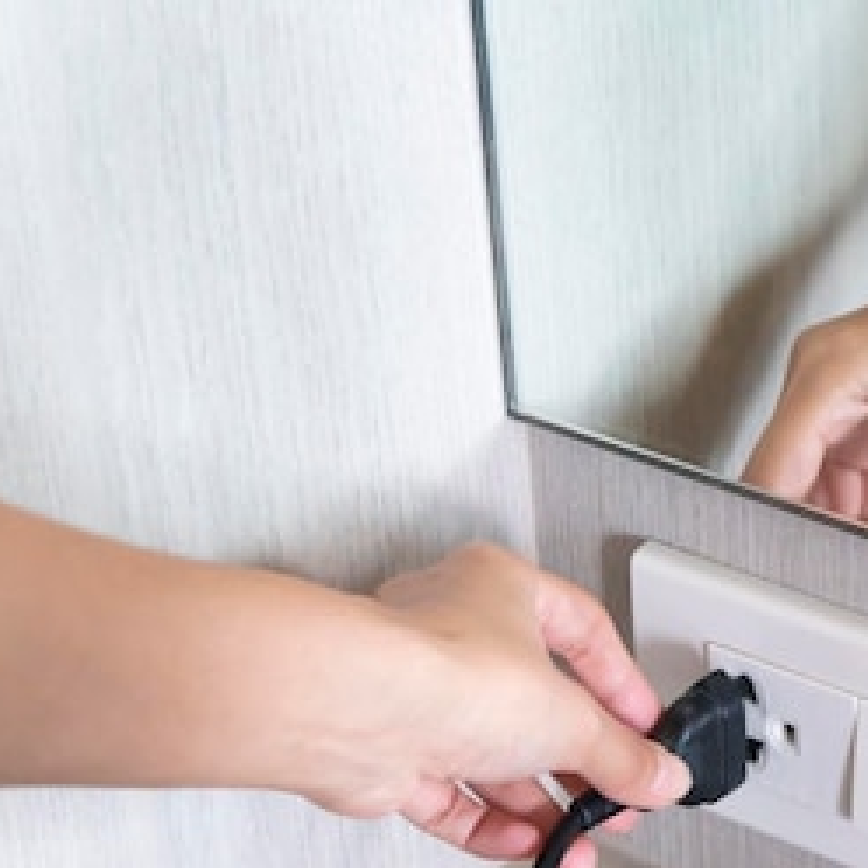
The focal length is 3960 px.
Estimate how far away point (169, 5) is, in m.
0.884
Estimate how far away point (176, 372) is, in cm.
91.1
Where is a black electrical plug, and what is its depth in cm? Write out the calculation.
Pixel: (698, 743)
Opposite edges: (589, 827), (754, 698)
Apparent span = √((754 - 589)² + (827 - 698)²) = 209 px
Physical span ≈ 5.1 cm
Distance = focal length · physical span / apparent span = 3960 · 5.1 / 209 = 96.6 cm
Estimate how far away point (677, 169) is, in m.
0.985
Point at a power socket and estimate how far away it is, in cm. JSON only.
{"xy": [859, 726], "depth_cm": 95.9}
